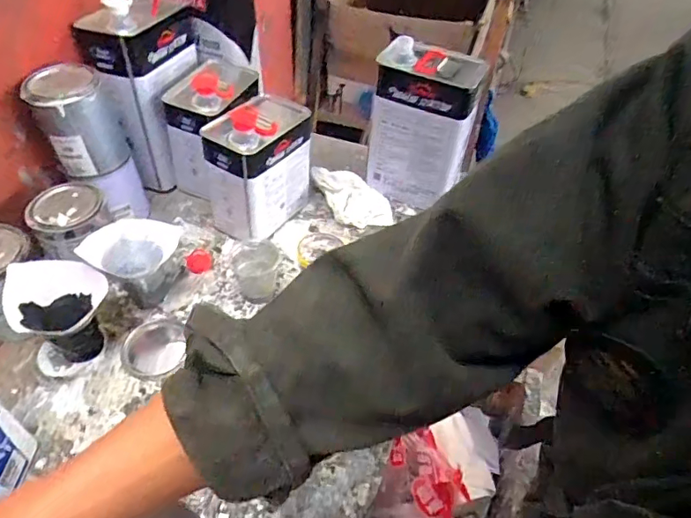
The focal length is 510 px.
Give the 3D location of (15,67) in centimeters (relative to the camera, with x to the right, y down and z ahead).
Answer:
(-46.0, -26.7, 71.6)

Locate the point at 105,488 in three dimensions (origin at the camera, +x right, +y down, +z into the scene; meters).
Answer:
(-0.118, 0.112, 0.252)

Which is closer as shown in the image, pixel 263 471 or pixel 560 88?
pixel 263 471

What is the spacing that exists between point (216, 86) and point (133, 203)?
0.773 ft

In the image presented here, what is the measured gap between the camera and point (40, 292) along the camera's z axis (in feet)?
2.179

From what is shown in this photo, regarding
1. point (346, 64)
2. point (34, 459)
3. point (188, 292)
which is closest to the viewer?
point (34, 459)

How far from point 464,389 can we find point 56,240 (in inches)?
25.31

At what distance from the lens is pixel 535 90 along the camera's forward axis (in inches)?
99.66

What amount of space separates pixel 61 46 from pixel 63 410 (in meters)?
0.535

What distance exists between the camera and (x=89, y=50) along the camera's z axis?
2.596 feet

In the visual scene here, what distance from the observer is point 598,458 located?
0.307 m

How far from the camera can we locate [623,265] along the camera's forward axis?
9.99 inches

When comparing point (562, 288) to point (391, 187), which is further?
point (391, 187)

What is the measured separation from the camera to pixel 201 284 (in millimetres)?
805

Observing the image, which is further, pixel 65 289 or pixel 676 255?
pixel 65 289

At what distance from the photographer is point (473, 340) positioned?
0.286 meters

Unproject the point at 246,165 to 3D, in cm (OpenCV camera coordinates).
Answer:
(-14.6, -13.8, 75.6)

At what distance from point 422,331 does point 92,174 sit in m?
0.681

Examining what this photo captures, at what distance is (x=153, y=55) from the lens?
0.819 m

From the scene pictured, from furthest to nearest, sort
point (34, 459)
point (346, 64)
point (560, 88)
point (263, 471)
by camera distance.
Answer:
point (560, 88)
point (346, 64)
point (34, 459)
point (263, 471)

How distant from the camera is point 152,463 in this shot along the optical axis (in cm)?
26.0

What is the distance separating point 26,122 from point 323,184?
46.5 cm

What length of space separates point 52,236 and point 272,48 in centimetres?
69.8
